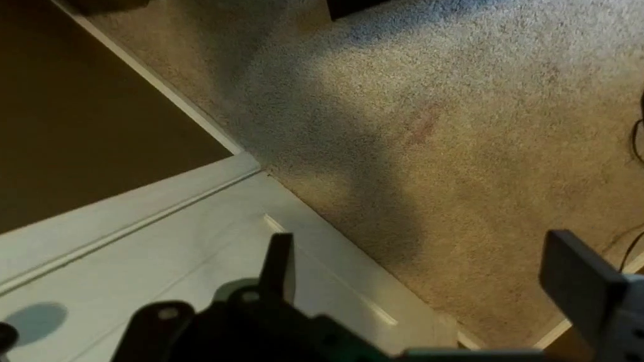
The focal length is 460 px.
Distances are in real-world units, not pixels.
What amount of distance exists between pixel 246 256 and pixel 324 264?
245 mm

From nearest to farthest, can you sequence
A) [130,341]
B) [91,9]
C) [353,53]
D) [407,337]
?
[130,341], [407,337], [353,53], [91,9]

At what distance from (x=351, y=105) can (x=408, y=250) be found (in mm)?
433

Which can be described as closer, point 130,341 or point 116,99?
point 130,341

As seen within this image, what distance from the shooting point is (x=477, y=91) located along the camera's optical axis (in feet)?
3.74

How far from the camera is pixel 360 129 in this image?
1247 mm

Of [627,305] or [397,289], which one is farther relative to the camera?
[397,289]

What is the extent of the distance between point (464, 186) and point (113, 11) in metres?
1.11

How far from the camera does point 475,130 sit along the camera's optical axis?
116.4cm

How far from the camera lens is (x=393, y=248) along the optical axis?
1305 millimetres

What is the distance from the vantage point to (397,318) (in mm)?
1074

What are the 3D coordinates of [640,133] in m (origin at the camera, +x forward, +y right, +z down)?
(1.068, 0.744, -0.112)

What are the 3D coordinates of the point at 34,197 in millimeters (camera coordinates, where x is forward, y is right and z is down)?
(662, -405, 24)

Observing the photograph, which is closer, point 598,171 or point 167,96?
point 598,171

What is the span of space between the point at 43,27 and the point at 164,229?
0.74 meters

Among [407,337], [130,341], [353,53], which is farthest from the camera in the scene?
[353,53]

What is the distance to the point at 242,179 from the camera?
1183 mm

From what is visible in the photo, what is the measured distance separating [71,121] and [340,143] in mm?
650

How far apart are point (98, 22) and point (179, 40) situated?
0.27 metres

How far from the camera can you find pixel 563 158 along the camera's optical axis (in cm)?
112.3

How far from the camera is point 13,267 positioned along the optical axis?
53.7 centimetres

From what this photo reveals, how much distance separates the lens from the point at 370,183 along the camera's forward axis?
4.191ft

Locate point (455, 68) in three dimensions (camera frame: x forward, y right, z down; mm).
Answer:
(1139, 330, -277)
